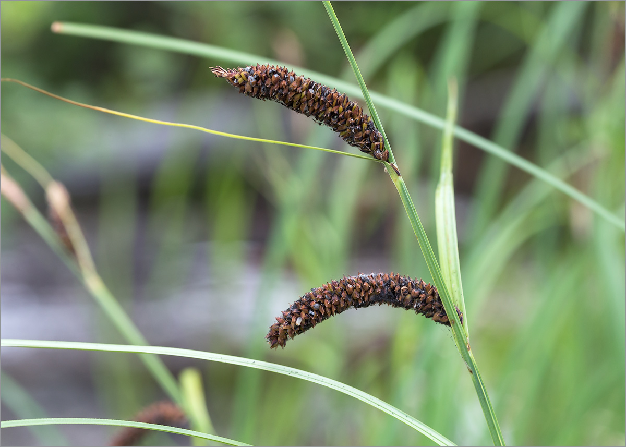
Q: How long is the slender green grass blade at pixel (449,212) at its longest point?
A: 4.4cm.
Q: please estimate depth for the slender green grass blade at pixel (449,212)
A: Approximately 10.9cm.
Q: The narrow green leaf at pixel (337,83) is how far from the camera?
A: It's about 14.9cm away.
